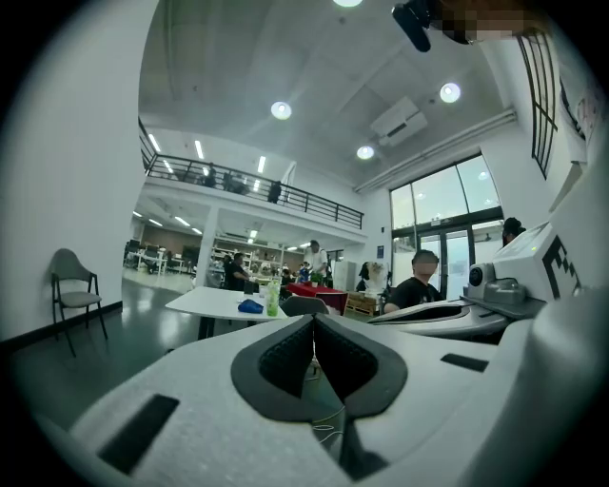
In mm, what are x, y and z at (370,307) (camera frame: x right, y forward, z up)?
(1660, 3507, -1734)

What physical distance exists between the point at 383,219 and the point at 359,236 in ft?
3.711

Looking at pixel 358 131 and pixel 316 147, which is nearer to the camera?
pixel 358 131

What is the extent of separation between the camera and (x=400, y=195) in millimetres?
4761

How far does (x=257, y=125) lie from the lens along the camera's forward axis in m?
3.630

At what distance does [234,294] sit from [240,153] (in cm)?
556.9

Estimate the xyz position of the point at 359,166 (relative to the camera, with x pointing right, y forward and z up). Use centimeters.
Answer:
(197.1, 508.0, 299.0)

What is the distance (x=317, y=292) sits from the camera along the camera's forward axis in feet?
6.857

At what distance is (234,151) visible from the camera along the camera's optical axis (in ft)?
14.970

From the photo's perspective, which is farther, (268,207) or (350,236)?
(350,236)

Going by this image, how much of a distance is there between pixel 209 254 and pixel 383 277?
203.84 inches

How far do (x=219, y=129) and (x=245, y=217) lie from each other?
3165 mm

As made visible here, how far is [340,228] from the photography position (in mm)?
5033

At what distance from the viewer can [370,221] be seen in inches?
220.83

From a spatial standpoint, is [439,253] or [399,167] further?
[399,167]

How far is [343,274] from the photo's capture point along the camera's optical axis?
230.57 inches

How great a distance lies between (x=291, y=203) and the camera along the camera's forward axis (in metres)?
4.542

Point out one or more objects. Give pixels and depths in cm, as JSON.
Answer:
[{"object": "table", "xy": [214, 302], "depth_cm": 81.2}]
